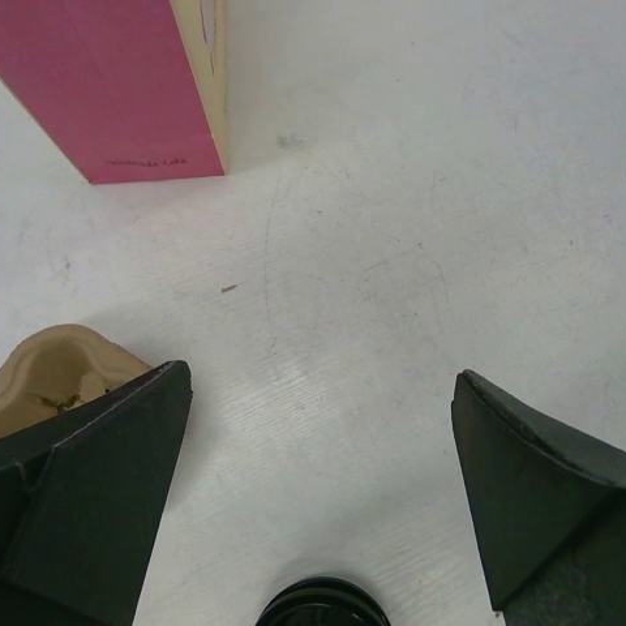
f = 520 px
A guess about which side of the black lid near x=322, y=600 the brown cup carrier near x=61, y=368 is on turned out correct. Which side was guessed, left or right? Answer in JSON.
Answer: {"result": "left"}
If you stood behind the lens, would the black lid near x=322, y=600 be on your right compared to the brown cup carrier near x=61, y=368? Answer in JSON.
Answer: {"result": "yes"}
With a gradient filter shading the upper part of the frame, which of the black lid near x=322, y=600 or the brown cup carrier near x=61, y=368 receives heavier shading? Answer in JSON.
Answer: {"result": "the brown cup carrier"}
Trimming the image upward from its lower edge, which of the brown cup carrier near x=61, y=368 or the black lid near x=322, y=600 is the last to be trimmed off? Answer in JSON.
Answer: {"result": "the brown cup carrier"}
